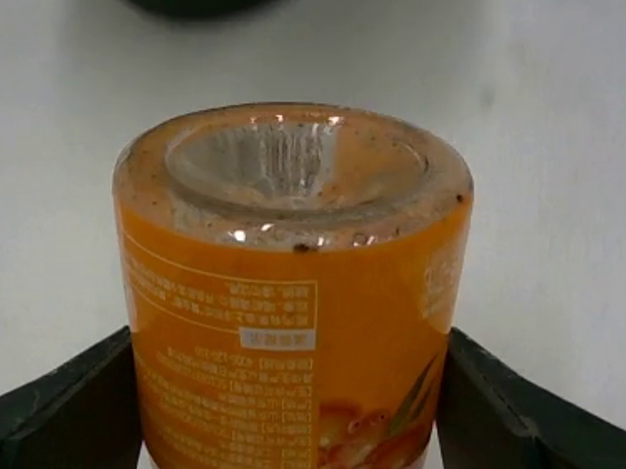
how far away is pixel 324,436 from the orange bottle near 289,363
Give it in millimeters. Just the number.
16
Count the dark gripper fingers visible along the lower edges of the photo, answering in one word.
Two
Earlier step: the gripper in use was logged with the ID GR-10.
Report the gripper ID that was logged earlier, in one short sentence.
The logged gripper ID was GR-10.
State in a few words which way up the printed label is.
Upside down
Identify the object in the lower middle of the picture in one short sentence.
It is a glass jar or bottle with an orange label.
